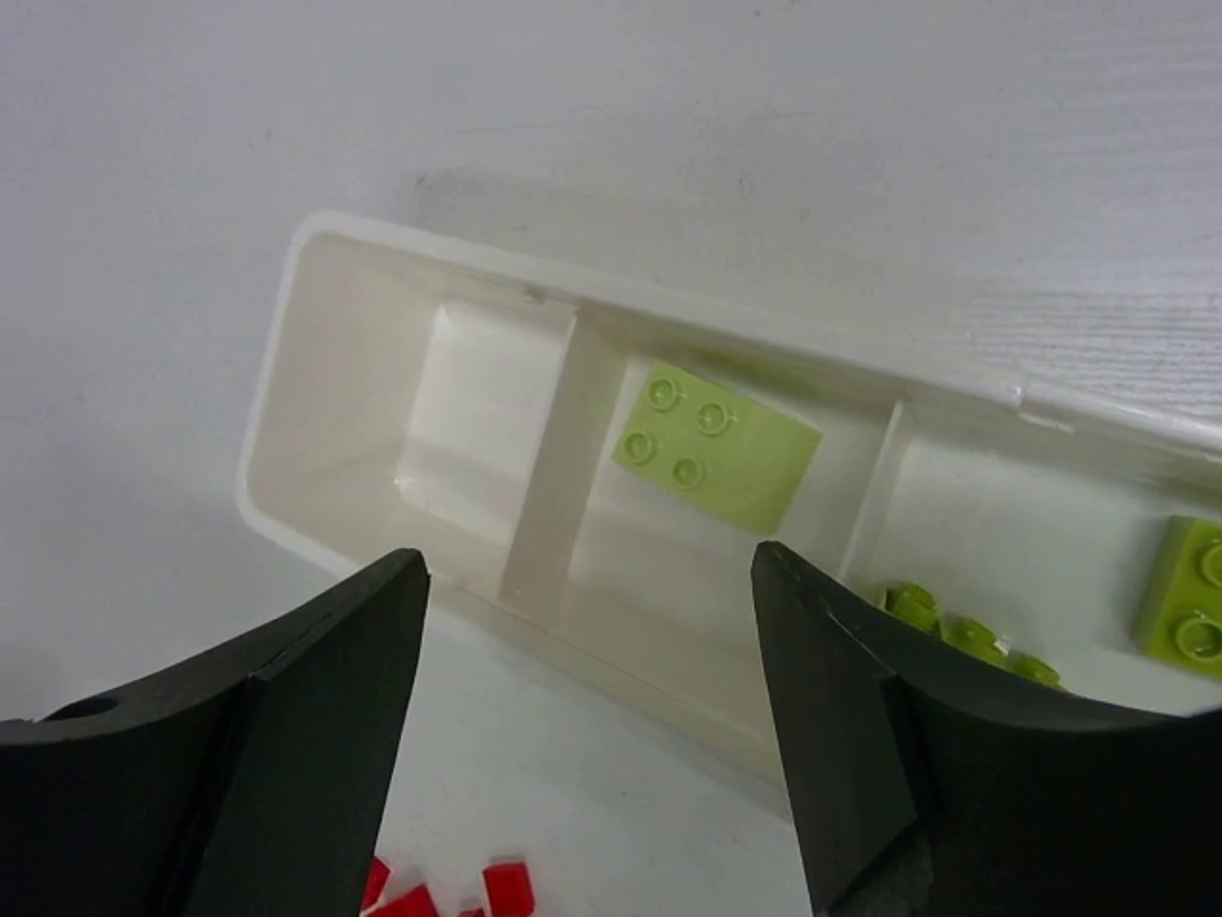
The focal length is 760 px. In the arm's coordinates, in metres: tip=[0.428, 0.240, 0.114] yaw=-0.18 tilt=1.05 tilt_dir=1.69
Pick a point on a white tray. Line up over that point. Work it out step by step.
White tray: at (451, 383)
Where the gripper would land: (727, 553)
Gap right in the image: about -0.098 m
Gap up in the image: about 0.060 m
Image right, in the arm's axes = (cos(yaw), sin(yaw)) = (cos(-0.18), sin(-0.18)) = (0.984, -0.179)
Image up, in the arm's axes = (-sin(yaw), cos(yaw)) = (0.179, 0.984)
Move = gap right * image right + gap up * image up = -0.098 * (0.984, -0.179) + 0.060 * (0.179, 0.984) = (-0.086, 0.077) m
Goal = tip + move = (0.428, 0.240) + (-0.086, 0.077) = (0.342, 0.317) m
Distance to move = sqrt((-0.086)^2 + 0.077^2) = 0.115 m
Lined up to begin with (within 0.02 m)? 0.115 >= 0.02, so no
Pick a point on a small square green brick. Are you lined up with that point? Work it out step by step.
Small square green brick: at (697, 440)
Where the gripper would land: (727, 553)
Gap right in the image: about 0.002 m
Gap up in the image: about 0.031 m
Image right, in the arm's axes = (cos(yaw), sin(yaw)) = (cos(-0.18), sin(-0.18)) = (0.984, -0.179)
Image up, in the arm's axes = (-sin(yaw), cos(yaw)) = (0.179, 0.984)
Move = gap right * image right + gap up * image up = 0.002 * (0.984, -0.179) + 0.031 * (0.179, 0.984) = (0.008, 0.030) m
Goal = tip + move = (0.428, 0.240) + (0.008, 0.030) = (0.436, 0.270) m
Distance to move = sqrt(0.008^2 + 0.030^2) = 0.031 m
Lined up (within 0.02 m)? 0.031 >= 0.02, so no
